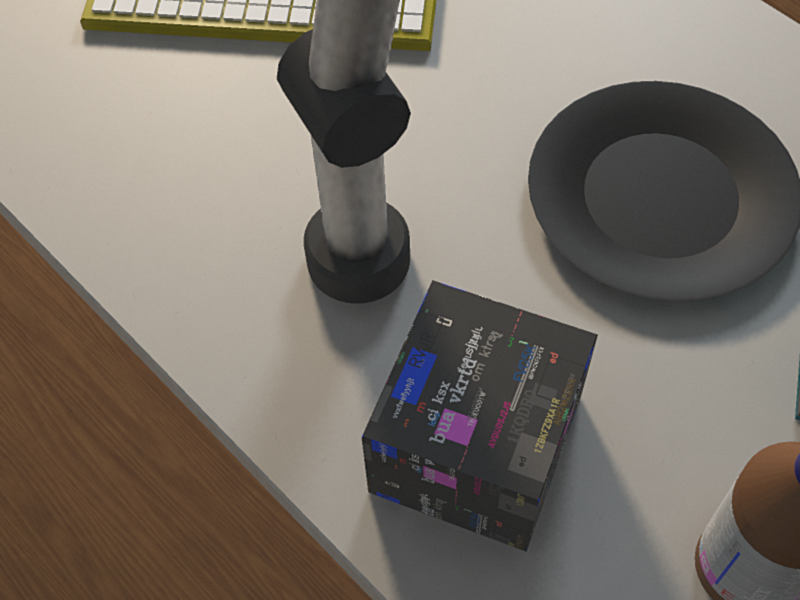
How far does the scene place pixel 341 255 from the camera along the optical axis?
799 millimetres

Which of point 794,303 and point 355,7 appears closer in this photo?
point 355,7

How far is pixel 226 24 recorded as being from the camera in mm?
950

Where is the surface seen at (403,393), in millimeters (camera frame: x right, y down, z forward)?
(2, 57, 684)

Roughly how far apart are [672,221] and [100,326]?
1202 millimetres

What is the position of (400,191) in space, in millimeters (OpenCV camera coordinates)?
(0, -85, 875)

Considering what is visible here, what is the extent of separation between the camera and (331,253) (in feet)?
2.643

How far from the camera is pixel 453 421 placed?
67.4 cm

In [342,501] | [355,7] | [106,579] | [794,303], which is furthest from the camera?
[106,579]

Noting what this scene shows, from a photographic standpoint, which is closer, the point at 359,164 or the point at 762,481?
the point at 762,481

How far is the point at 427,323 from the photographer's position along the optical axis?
27.89 inches

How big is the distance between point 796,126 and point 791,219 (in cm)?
10.5

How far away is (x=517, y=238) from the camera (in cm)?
85.1

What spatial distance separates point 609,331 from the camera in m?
0.808

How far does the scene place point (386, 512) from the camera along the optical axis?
0.742 meters

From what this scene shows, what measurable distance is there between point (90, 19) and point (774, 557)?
69.5cm

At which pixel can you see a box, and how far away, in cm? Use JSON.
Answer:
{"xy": [477, 413], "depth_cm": 67.6}

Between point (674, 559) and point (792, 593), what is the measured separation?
0.085m
